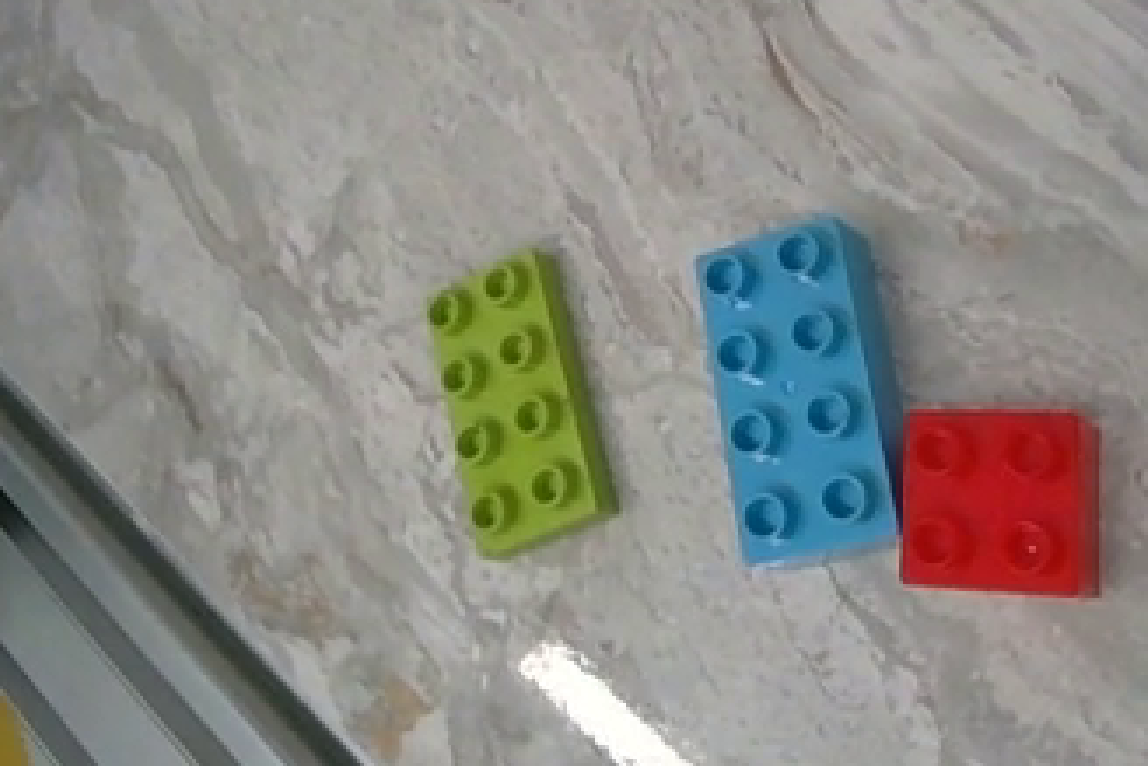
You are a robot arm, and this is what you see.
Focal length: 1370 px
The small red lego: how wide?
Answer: approximately 33 mm
